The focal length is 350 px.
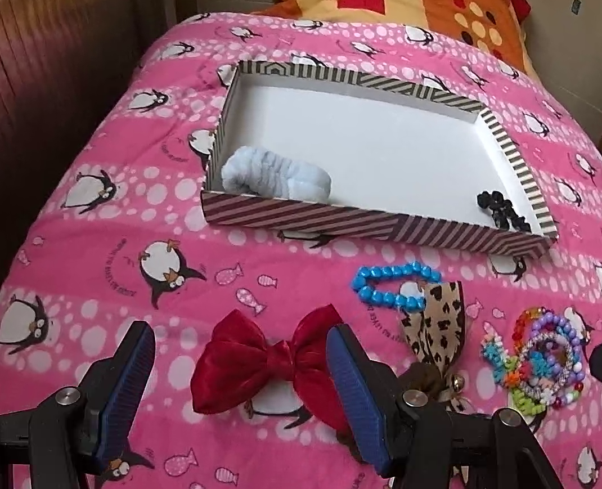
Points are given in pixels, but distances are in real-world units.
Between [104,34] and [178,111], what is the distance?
318 mm

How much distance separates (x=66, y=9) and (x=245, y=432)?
22.03 inches

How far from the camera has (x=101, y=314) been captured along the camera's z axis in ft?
0.670

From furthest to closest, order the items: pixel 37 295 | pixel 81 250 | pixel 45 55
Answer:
pixel 45 55, pixel 81 250, pixel 37 295

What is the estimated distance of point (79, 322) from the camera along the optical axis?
7.76 inches

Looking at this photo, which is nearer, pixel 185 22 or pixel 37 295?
pixel 37 295

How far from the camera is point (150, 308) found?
8.40 inches

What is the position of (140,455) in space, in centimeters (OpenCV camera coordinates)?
(-8.7, 12.4, 15.8)

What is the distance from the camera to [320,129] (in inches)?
13.96

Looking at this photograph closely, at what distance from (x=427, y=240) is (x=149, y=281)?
21.9cm

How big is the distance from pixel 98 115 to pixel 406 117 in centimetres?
50.4

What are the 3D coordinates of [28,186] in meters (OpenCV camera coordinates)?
(-0.359, -0.081, 0.354)

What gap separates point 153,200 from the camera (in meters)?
0.270

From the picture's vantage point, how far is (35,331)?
0.604ft

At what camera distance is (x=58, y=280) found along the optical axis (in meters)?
0.212

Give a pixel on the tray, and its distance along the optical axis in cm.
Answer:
[362, 220], 25.5 cm

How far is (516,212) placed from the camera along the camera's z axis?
1.085ft

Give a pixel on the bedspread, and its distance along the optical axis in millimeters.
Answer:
[109,285], 218 millimeters

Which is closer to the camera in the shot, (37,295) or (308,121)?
(37,295)
